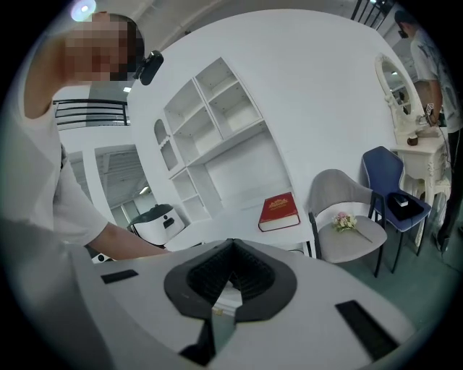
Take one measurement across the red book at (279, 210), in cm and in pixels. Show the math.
Physical size ≈ 17.2 cm
Endpoints: (259, 216), (296, 207)
Apparent size = √((296 − 259)² + (216 − 207)²) = 38 px
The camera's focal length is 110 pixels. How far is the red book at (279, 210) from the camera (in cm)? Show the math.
Depth = focal length × physical size ÷ apparent size = 110 × 17.2 ÷ 38 = 49.8 cm
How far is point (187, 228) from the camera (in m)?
0.95
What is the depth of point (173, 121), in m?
0.89
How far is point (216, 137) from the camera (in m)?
0.96
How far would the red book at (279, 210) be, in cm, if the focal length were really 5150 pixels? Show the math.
Depth = focal length × physical size ÷ apparent size = 5150 × 17.2 ÷ 38 = 2331.1 cm
